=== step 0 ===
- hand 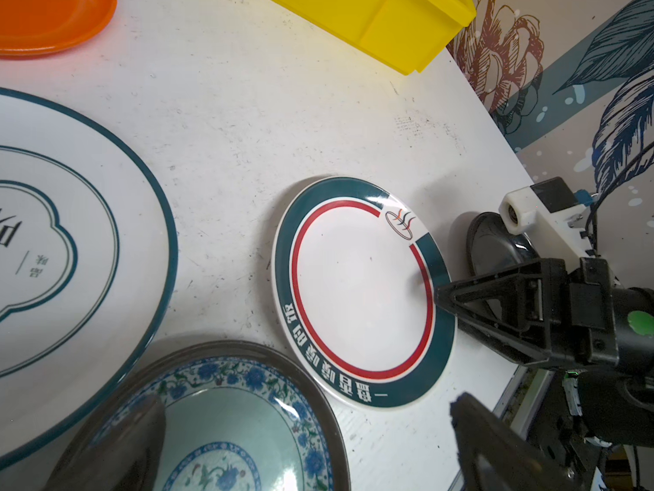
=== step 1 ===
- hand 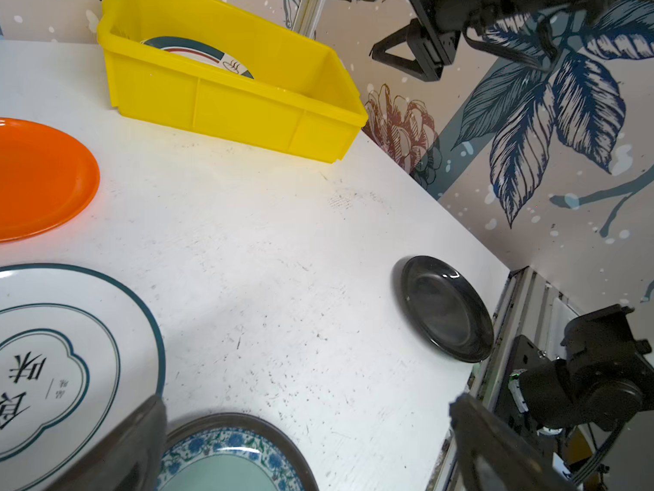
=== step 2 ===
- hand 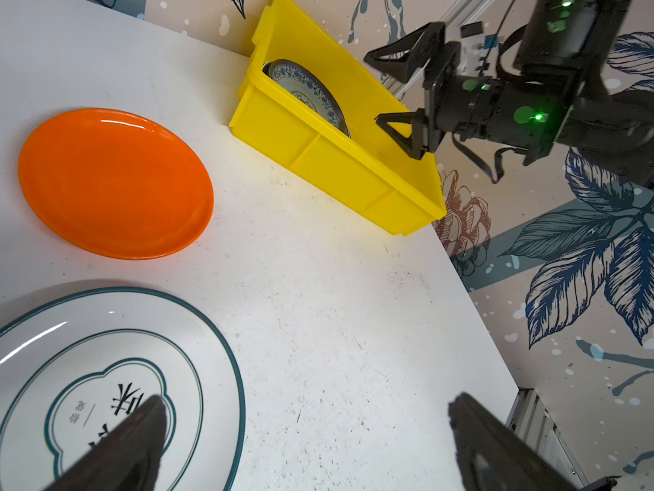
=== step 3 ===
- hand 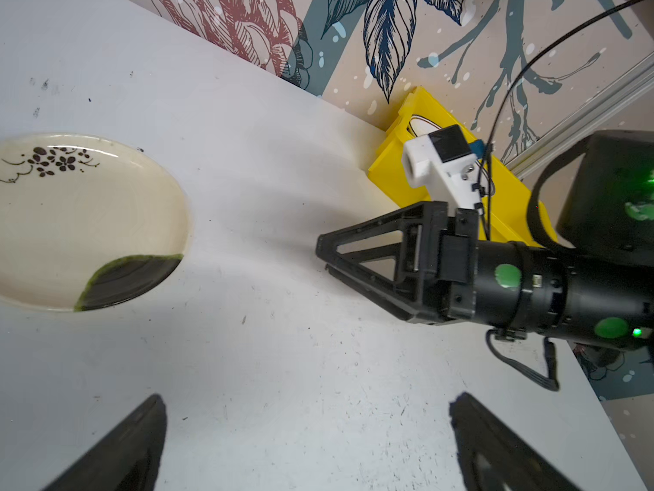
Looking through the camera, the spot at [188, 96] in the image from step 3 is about 36 cm away.
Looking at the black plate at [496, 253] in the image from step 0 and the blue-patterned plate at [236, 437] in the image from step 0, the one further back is the black plate.
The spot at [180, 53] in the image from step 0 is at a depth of 24 cm.
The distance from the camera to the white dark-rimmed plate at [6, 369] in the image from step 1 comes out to 19 cm.
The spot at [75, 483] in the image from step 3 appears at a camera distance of 6 cm.
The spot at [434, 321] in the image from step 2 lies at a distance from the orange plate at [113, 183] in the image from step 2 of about 50 cm.
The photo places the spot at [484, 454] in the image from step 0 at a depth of 8 cm.
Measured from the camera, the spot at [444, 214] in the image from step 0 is 35 cm away.
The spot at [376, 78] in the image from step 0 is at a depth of 38 cm.
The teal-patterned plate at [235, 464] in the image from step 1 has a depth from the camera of 22 cm.
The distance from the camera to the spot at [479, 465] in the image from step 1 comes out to 9 cm.
